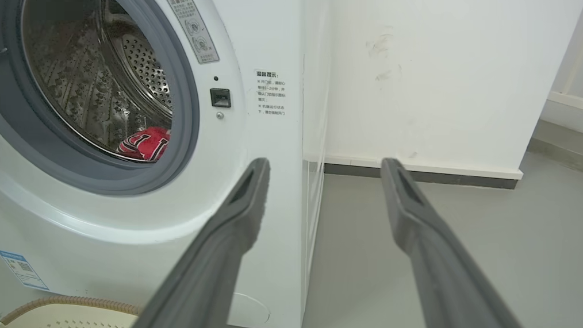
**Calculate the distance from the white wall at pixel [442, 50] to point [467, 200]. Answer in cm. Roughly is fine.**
49 centimetres

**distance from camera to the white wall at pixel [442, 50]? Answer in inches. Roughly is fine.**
30 inches

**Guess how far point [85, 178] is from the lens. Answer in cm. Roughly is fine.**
46 centimetres

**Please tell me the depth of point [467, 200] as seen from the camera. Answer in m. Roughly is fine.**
0.89 metres

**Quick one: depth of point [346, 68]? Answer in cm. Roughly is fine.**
86 centimetres

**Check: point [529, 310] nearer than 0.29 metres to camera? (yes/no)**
No

